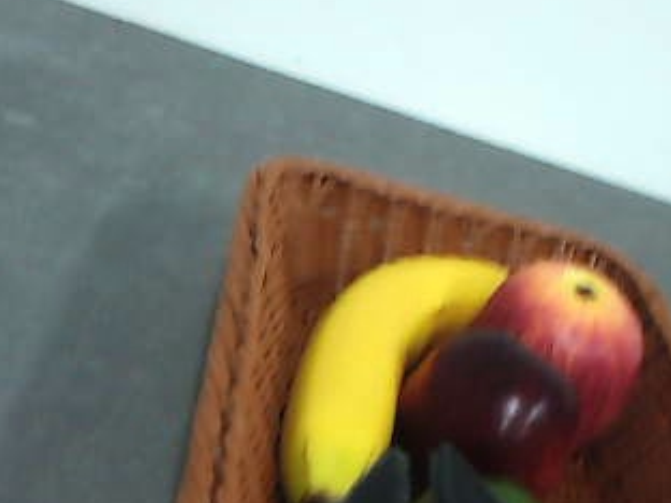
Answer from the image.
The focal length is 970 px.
Which is nearer to us in this shot, the surface at <59, 403> or the surface at <577, 222>? Tell me briefly.

Looks like the surface at <59, 403>.

Need depth of the surface at <330, 248> from the camera. Answer in a sentence.

The depth is 452 millimeters.

What distance is there between the surface at <383, 489> and the surface at <665, 84>? Tell me briefly.

686 millimeters or so.

Of the surface at <383, 489> and the surface at <78, 276>, which has the smaller depth? Answer in a sentence.

Pretty sure it's the surface at <383, 489>.

Straight-line distance, the surface at <78, 276> to the surface at <616, 407>? Tell me briefly.

Estimated: 233 millimeters.

